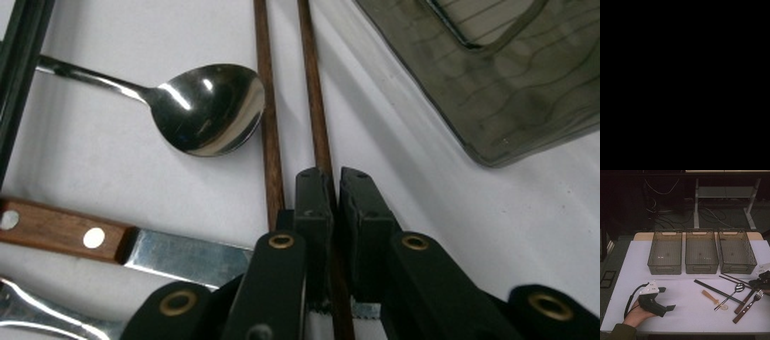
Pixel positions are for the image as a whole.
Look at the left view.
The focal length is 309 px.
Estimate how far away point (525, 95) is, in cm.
8.9
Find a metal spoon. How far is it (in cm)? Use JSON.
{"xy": [212, 106], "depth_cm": 10.4}
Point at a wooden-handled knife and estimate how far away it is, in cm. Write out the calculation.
Position in the image: (64, 234)
Opposite edges: (118, 262), (126, 224)
Size in pixels = √((126 - 118)² + (262 - 224)²) = 39 px
Real size ≈ 1.2 cm
Depth = focal length · real size / size in pixels = 309 · 1.2 / 39 = 9.5 cm
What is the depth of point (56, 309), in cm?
9.9
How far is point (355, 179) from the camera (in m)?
0.089
